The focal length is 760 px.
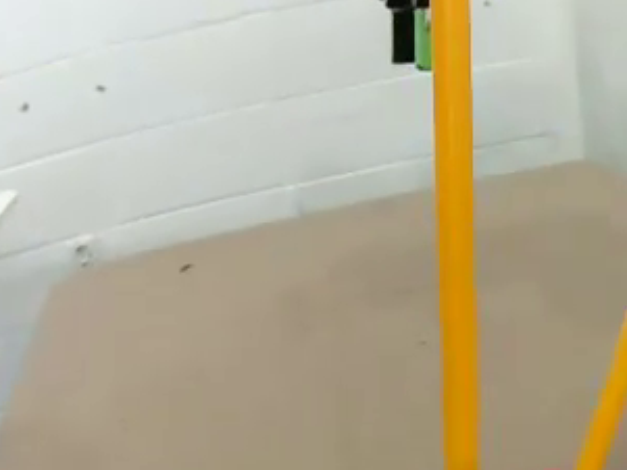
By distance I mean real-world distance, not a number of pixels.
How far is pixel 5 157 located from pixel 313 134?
2.356 feet

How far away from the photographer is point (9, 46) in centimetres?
157.9

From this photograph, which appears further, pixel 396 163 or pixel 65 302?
pixel 396 163

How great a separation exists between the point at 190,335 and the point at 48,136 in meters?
1.25

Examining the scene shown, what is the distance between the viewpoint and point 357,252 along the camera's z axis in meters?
0.65

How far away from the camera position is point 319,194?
5.807ft

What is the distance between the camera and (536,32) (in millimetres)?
1666

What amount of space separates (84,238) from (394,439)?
57.82 inches

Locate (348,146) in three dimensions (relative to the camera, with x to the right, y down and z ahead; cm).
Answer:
(7.8, -20.4, 173.6)

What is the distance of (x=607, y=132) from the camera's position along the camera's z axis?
1.75 m

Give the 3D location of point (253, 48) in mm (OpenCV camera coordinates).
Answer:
(-140, -412, 1643)

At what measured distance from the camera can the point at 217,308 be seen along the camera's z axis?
1.958 ft

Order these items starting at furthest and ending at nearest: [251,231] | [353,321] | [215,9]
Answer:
[215,9]
[251,231]
[353,321]

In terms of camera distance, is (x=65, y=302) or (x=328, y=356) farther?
(x=65, y=302)

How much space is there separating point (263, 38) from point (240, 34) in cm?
5.1

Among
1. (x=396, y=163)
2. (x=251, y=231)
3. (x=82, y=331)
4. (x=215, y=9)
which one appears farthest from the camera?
(x=396, y=163)

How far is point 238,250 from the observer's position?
0.70 metres

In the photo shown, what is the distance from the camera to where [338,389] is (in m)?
0.46

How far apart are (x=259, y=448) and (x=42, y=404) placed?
190mm

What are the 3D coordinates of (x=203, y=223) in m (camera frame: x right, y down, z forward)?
(-0.260, -0.030, 1.763)

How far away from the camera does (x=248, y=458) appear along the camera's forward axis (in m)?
0.41

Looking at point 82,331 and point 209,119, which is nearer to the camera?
point 82,331

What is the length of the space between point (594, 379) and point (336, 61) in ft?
4.41
